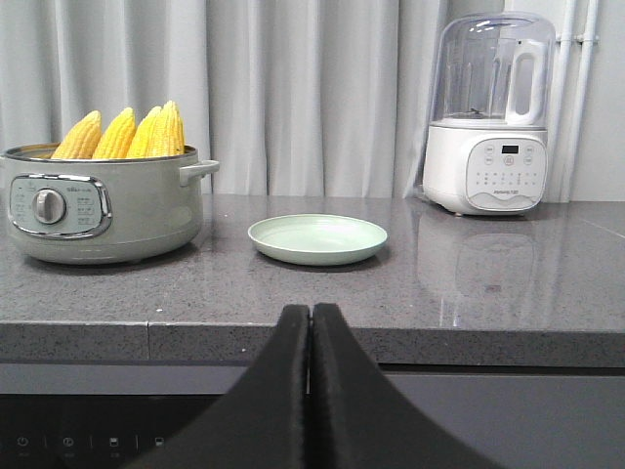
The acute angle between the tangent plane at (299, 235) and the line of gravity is 83°.
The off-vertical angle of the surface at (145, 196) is 5°.
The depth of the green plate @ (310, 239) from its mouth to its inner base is 22 millimeters.
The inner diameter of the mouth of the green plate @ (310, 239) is 188 millimeters.
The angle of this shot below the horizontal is 16°.
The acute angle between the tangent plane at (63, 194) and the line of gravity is 15°.
